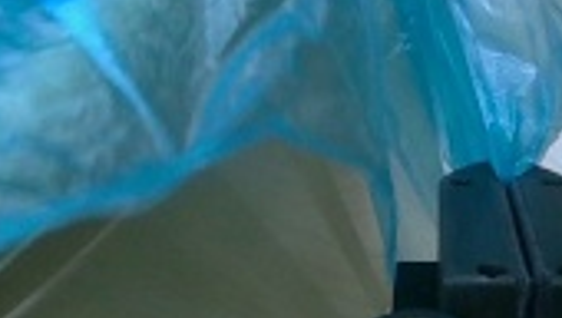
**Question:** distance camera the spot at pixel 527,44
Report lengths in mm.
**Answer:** It's 134 millimeters away.

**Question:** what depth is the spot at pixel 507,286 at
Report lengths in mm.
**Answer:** I'd estimate 75 millimeters.

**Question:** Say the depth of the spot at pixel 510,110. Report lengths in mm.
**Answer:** Approximately 126 millimeters.

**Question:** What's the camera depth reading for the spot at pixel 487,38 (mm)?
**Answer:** The camera is 135 millimeters from the spot at pixel 487,38.

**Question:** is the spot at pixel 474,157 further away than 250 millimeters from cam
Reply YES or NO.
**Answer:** NO

